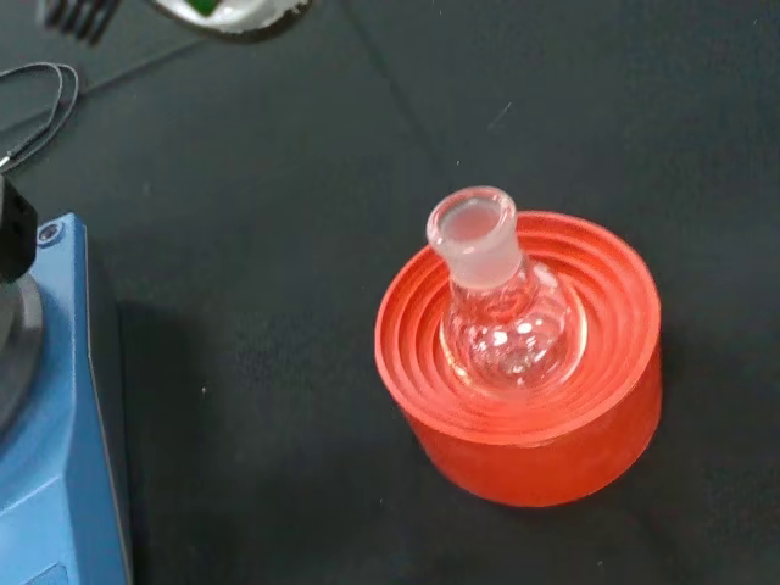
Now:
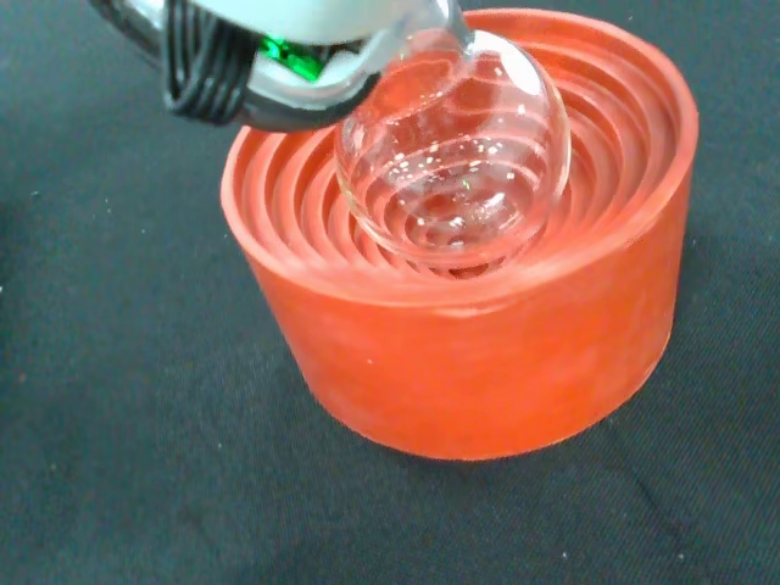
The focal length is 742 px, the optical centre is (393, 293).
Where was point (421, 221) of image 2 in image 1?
[498, 371]
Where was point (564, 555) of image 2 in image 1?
[601, 562]
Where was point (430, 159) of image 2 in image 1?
[502, 338]
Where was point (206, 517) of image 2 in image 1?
[383, 548]
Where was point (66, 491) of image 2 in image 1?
[293, 535]
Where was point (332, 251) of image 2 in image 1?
[442, 386]
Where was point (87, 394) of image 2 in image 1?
[289, 468]
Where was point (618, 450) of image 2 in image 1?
[629, 496]
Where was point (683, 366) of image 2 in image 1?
[668, 437]
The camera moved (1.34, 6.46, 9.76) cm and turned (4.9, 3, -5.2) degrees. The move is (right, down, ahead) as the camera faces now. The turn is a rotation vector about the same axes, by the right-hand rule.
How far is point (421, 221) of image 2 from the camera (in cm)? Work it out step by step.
Same point in image 1: (498, 371)
Lens distortion: small
Without the rotation = (498, 371) rotated by (-4.9, -3, 5.2) degrees = (449, 443)
Shift in y = 443 - 221 = 222 px
Pixels from centre = 443 - 293 = 150 px
Depth = (focal length × move down - pixels from centre × move ahead) / shift = (742 × 6.46 - 150 × 9.76) / 222 = (4793.32 - 1464) / 222 = 3329.32 / 222 = 15.0 cm
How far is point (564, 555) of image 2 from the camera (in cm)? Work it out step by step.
Same point in image 1: (601, 562)
Lens distortion: small
Without the rotation = (601, 562) rotated by (-4.9, -3, 5.2) degrees = (538, 649)
Shift in y = 649 - 555 = 94 px
Pixels from centre = 649 - 293 = 356 px
Depth = (focal length × move down - pixels from centre × move ahead) / shift = (742 × 6.46 - 356 × 9.76) / 94 = (4793.32 - 3474.56) / 94 = 1318.76 / 94 = 14.0 cm
